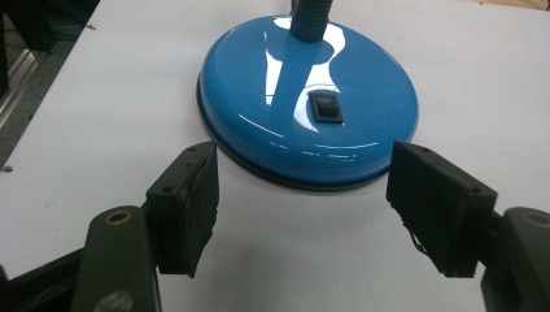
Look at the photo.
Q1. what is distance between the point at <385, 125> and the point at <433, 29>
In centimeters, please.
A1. 20.1 cm.

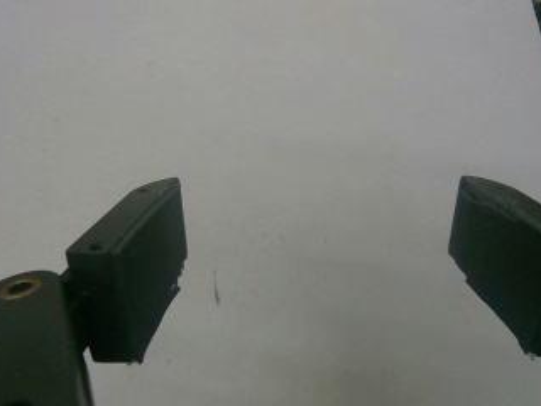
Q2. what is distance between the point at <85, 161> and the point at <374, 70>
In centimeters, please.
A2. 17.9 cm.

